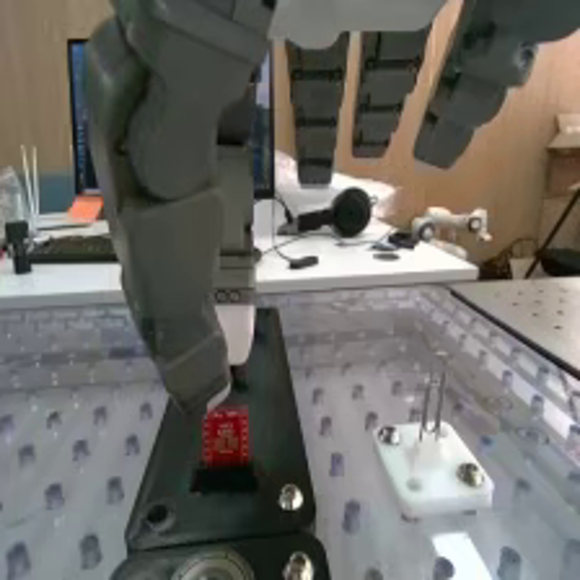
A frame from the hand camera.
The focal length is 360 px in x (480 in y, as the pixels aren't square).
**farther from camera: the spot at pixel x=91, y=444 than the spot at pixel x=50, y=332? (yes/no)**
no

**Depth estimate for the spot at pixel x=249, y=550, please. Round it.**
12 cm or so.

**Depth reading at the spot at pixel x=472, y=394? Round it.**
It's about 21 cm away.

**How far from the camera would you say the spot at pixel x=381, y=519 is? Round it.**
The spot at pixel x=381, y=519 sits about 14 cm away.

